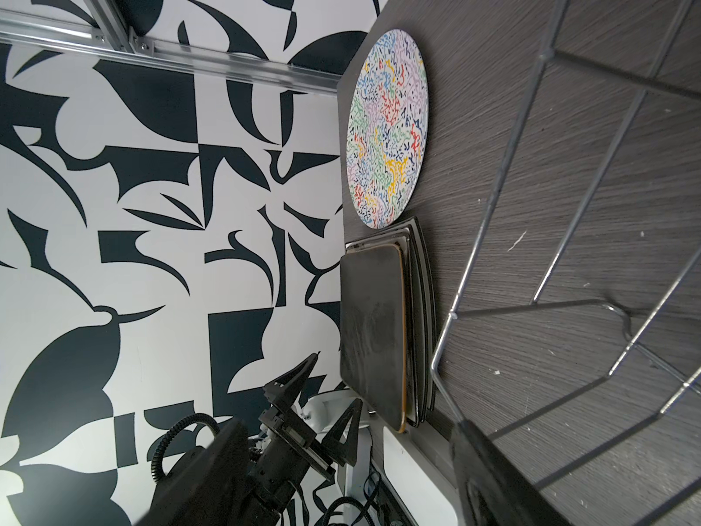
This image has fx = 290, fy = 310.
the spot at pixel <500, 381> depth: 27.4cm.
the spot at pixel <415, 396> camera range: 33.6cm.
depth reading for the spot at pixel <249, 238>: 64.3cm.
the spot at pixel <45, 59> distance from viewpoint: 51.2cm.
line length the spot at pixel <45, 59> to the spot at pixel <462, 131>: 70.5cm.
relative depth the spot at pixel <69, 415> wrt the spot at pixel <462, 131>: 22.6cm.
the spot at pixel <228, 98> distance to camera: 62.0cm.
